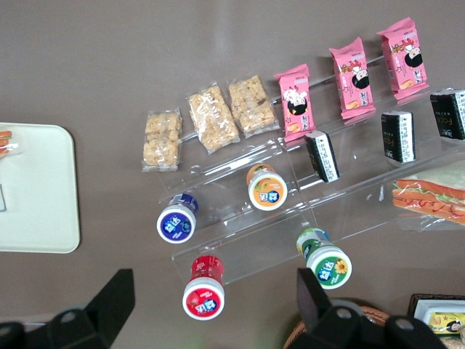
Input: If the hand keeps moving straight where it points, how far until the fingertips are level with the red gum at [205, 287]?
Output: About 19.2 centimetres.
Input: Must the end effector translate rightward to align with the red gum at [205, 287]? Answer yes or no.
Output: no
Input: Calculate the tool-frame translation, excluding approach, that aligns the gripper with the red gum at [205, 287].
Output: Left: 3.1 centimetres, down: 11.7 centimetres.
